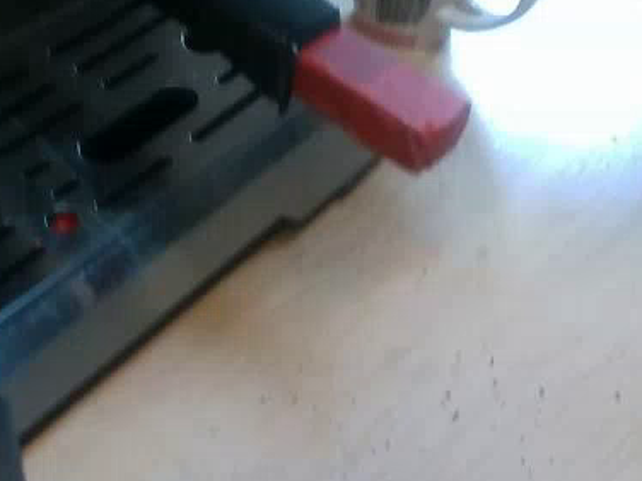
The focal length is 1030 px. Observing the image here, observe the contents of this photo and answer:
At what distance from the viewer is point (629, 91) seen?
518 millimetres

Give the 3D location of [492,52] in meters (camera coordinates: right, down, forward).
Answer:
(0.089, -0.097, 0.533)

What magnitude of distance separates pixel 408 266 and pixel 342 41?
15.8 cm

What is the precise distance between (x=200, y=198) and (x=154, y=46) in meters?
0.083

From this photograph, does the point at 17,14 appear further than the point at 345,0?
No

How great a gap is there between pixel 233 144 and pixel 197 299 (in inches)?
2.51

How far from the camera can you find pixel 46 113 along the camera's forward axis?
0.394 meters

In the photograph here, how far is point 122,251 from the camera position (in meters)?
0.358

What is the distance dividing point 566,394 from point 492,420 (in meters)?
0.032

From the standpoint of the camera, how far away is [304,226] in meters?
0.439

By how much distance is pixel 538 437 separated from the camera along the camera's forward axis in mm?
376

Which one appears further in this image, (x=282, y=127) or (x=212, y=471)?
(x=282, y=127)

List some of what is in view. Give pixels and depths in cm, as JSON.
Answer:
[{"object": "table", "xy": [507, 340], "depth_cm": 40.6}]

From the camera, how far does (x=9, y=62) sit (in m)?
0.414

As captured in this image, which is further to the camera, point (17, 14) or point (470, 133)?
point (470, 133)

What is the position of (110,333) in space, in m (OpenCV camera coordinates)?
(-0.074, 0.033, 0.366)

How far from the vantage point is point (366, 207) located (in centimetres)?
44.9

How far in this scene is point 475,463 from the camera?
367mm
